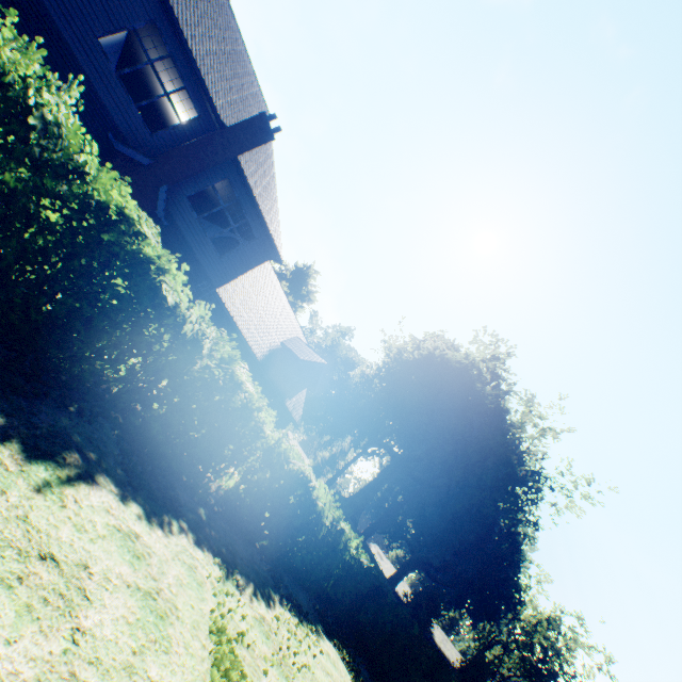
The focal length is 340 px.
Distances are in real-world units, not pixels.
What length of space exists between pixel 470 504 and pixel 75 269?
148 feet

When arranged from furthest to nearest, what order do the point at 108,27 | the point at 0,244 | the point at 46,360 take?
1. the point at 108,27
2. the point at 46,360
3. the point at 0,244

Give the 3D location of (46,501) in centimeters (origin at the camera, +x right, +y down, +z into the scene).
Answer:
(-306, 167, 354)

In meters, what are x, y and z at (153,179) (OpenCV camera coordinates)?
(-6.82, -5.89, 12.44)

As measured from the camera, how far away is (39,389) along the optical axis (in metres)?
4.45

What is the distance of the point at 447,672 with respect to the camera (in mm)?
13648

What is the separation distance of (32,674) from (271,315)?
62.3ft

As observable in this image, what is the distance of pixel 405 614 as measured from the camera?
52.5 feet

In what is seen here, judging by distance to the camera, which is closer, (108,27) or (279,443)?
(279,443)

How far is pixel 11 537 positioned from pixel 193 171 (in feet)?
43.4

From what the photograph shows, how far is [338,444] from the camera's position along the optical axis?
71.4m

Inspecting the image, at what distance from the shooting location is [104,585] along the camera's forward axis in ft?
11.2

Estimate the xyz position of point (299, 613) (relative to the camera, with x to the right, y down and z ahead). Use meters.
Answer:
(-1.09, 7.23, 9.05)

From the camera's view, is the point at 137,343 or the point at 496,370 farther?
the point at 496,370

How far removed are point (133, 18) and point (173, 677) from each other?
54.0 feet

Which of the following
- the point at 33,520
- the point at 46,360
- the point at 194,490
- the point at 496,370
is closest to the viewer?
the point at 33,520

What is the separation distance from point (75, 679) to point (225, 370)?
439 centimetres

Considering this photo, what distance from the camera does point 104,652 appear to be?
9.68 feet

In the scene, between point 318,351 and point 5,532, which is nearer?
point 5,532

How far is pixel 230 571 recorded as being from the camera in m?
6.63

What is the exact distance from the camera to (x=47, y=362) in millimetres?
4852

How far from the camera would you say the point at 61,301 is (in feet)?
15.6

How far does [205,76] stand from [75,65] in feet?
13.0
